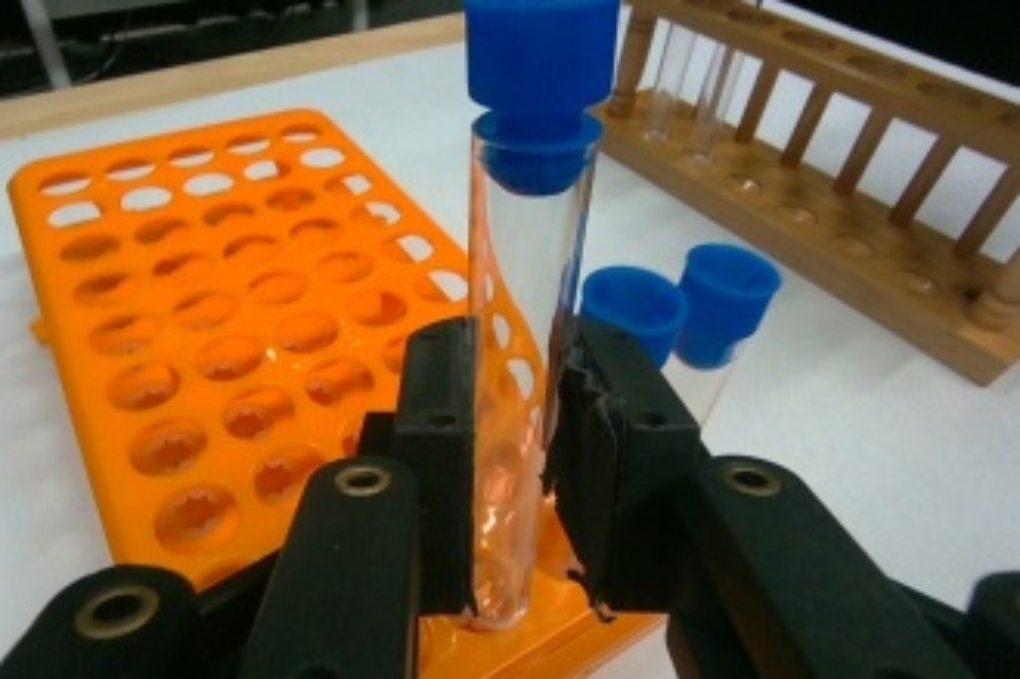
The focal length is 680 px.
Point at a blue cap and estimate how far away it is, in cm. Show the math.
Position in the image: (730, 277)
Edge pixels: (688, 360), (744, 249)
Apparent span = √((744 − 688)² + (360 − 249)²) = 124 px
Physical span ≈ 2.2 cm
Distance = focal length × physical span / apparent span = 680 × 2.2 / 124 = 12.1 cm
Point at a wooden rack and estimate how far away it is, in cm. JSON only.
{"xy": [965, 305], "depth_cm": 27.6}
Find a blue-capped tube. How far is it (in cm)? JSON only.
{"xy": [541, 23], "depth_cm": 5.7}
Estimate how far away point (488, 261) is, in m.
0.07
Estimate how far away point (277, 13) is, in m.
2.14
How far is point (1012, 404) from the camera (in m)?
0.26
